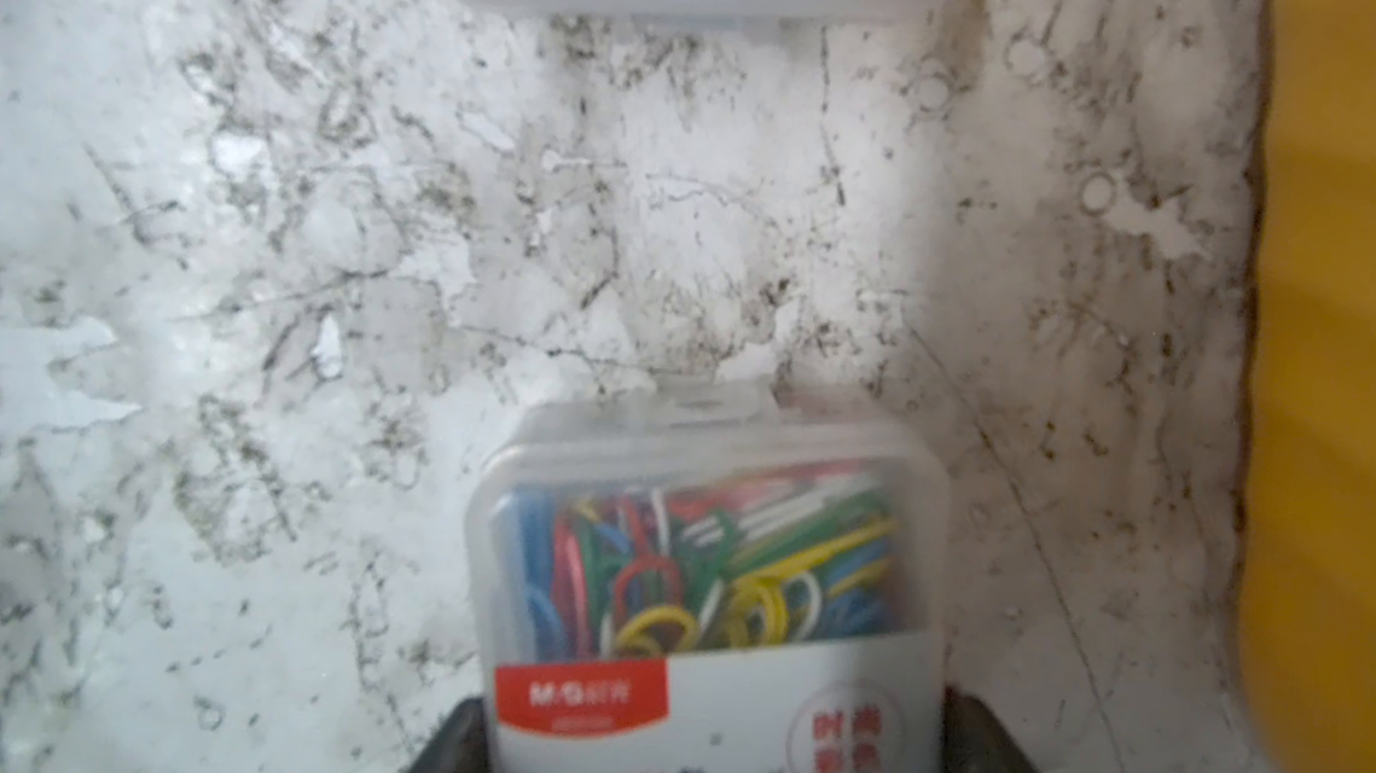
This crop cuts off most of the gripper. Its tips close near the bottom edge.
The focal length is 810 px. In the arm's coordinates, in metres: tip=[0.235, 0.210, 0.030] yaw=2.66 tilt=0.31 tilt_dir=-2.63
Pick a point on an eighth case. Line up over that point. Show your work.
Eighth case: pixel (716, 690)
Where the gripper would land: (727, 752)
Offset right in the image ≈ -0.002 m
Offset up in the image ≈ 0.012 m
Image right, in the arm's axes = (cos(yaw), sin(yaw)) = (cos(2.66), sin(2.66)) = (-0.886, 0.463)
Image up, in the arm's axes = (-sin(yaw), cos(yaw)) = (-0.463, -0.886)
Move = offset right × image right + offset up × image up = -0.002 × (-0.886, 0.463) + 0.012 × (-0.463, -0.886) = (-0.004, -0.012) m
New position = tip + move = (0.235, 0.210) + (-0.004, -0.012) = (0.231, 0.198) m
Length of the move = √((-0.004)² + (-0.012)²) = 0.013 m
Already lined up (within 0.02 m)? 0.013 < 0.02, so yes
